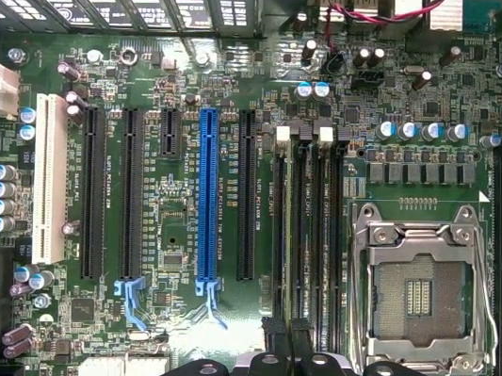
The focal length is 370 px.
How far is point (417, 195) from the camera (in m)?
0.206
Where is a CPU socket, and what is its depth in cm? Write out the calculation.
Position in the image: (420, 291)
Endpoints: (348, 295), (488, 298)
Apparent size = √((488 - 348)² + (298 - 295)²) = 140 px
Actual size ≈ 7.8 cm
Depth = focal length × actual size / apparent size = 370 × 7.8 / 140 = 20.6 cm
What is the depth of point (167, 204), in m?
0.200
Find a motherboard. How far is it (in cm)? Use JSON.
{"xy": [175, 235], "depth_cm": 20.0}
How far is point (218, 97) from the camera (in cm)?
20.3
